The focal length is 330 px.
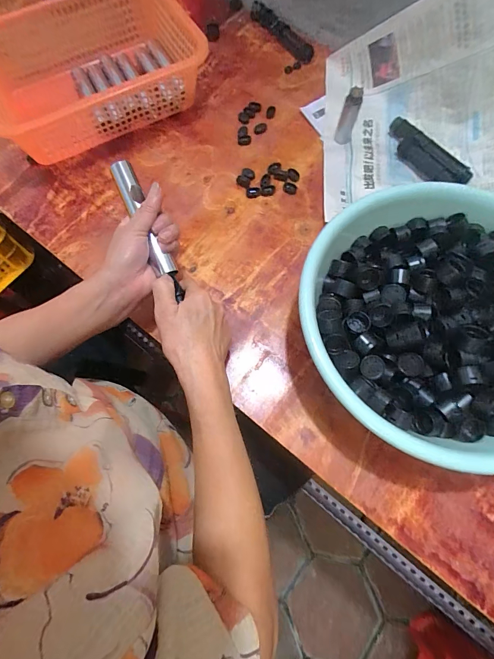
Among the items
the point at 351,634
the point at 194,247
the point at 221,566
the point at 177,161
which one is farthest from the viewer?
the point at 351,634

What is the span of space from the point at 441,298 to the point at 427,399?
10.9cm

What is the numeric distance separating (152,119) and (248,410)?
48.6cm

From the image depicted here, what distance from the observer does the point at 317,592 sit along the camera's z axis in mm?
913

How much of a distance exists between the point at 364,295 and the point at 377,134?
32.7 centimetres

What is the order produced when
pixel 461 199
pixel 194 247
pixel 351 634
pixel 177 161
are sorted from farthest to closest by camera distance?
pixel 351 634 → pixel 177 161 → pixel 194 247 → pixel 461 199

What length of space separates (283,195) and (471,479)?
0.430m

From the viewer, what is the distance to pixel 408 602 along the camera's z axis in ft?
2.889

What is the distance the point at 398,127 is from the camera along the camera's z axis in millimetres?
526

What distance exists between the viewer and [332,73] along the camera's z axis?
1.893ft

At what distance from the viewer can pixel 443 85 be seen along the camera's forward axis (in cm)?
48.8

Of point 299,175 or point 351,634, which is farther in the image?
point 351,634

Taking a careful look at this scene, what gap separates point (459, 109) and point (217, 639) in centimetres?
66.0

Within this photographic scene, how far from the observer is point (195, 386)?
30.7 cm

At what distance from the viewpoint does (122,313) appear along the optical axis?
14.03 inches

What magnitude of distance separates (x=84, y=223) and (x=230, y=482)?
1.356 ft

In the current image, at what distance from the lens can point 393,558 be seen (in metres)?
0.822

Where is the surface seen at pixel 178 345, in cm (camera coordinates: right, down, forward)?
(-6.6, 1.5, 31.8)

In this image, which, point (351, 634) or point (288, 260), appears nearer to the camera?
point (288, 260)

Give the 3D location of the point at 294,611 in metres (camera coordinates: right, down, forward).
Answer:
(0.121, 0.736, 0.889)

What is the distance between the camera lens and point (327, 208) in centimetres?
49.2

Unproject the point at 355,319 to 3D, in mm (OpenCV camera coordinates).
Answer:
(119, -11, 375)

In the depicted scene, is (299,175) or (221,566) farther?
(299,175)
